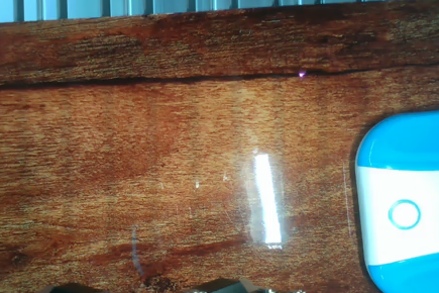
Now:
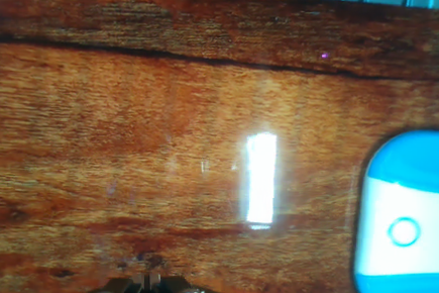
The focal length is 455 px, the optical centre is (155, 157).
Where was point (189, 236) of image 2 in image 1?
[193, 254]
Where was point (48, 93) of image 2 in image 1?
[34, 133]
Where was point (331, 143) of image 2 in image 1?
[315, 141]
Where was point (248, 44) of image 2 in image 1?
[218, 59]
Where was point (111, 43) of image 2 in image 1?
[87, 77]
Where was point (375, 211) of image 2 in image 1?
[372, 199]
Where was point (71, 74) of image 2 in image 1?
[53, 111]
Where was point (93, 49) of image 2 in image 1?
[71, 85]
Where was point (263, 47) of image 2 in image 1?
[233, 60]
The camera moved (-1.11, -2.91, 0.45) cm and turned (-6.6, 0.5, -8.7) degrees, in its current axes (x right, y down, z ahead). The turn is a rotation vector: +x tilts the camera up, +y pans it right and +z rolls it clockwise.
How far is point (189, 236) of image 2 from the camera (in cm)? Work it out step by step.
In image 1: (193, 254)
Lens distortion: small
Without the rotation = (193, 254) rotated by (6.6, -0.5, 8.7) degrees = (177, 205)
Disparity in y = 205 − 236 = -31 px
Pixels from centre = 205 − 157 = 48 px
Depth = (focal length × move down − pixels from centre × move ahead) ÷ disparity = (455 × (-2.91) − 48 × 0.45) ÷ (-31) = (-1324.05 − 21.6) ÷ (-31) = -1345.65 ÷ (-31) = 43.4 cm
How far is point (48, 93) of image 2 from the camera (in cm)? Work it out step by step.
In image 1: (34, 133)
Lens distortion: small
Without the rotation = (34, 133) rotated by (6.6, -0.5, 8.7) degrees = (37, 61)
Disparity in y = 61 − 93 = -32 px
Pixels from centre = 61 − 157 = -96 px
Depth = (focal length × move down − pixels from centre × move ahead) ÷ disparity = (455 × (-2.91) − (-96) × 0.45) ÷ (-32) = (-1324.05 − (-43.2)) ÷ (-32) = -1280.85 ÷ (-32) = 40.0 cm
